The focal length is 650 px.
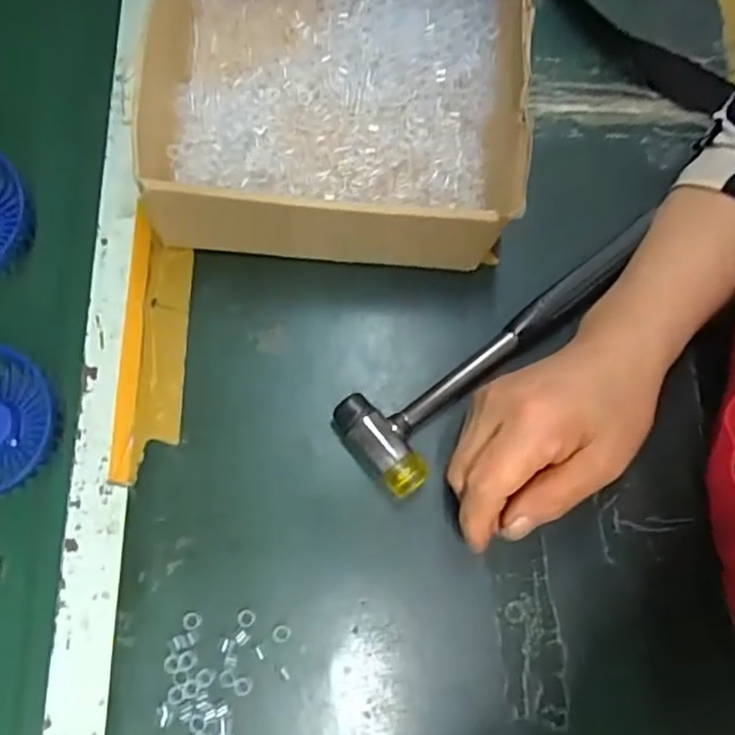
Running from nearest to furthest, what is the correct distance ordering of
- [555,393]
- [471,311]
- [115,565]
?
[555,393] < [115,565] < [471,311]

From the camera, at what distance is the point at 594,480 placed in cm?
32.3

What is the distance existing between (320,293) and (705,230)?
0.215 metres

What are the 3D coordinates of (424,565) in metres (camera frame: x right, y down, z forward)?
(0.031, 0.113, 0.362)

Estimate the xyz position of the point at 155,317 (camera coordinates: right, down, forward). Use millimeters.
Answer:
(-130, -29, 388)

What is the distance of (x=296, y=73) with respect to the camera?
0.416 metres

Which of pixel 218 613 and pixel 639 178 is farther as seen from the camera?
pixel 639 178

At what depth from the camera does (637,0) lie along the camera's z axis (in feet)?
1.639

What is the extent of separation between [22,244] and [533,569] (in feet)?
1.237

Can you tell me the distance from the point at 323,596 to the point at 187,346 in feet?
0.548

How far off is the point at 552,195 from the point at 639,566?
238 mm

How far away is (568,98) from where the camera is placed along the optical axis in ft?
1.483

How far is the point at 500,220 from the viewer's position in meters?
0.353

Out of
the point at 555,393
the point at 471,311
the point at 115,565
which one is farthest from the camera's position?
the point at 471,311

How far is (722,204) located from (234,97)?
11.24 inches

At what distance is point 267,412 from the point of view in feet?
1.250

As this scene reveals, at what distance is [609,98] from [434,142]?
126 millimetres

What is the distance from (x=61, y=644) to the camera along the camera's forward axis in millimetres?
334

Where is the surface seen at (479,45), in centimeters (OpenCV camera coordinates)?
(6.7, -19.6, 42.4)

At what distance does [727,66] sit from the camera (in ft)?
1.519

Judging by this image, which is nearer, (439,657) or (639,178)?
(439,657)

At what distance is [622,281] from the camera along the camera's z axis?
38.5 cm
